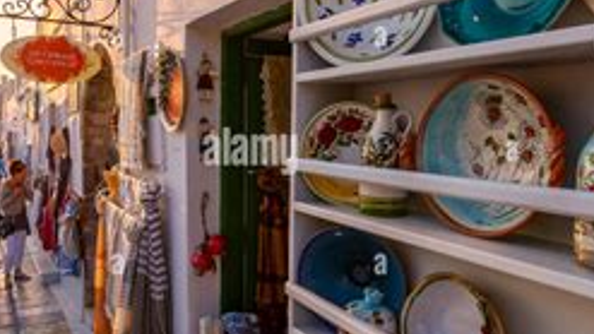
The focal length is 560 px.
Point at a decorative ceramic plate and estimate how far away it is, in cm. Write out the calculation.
Pixel: (489, 150)
Edges: (489, 75), (489, 236)
Span in pixels = 236 - 75 = 161 px
Physical span ~ 25.3 cm
Distance = focal length * physical span / span in pixels = 560 * 25.3 / 161 = 88.0 cm
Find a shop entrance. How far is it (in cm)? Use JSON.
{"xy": [263, 246], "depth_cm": 205.7}
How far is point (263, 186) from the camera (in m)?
2.009
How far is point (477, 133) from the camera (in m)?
0.894
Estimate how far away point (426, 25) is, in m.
0.946
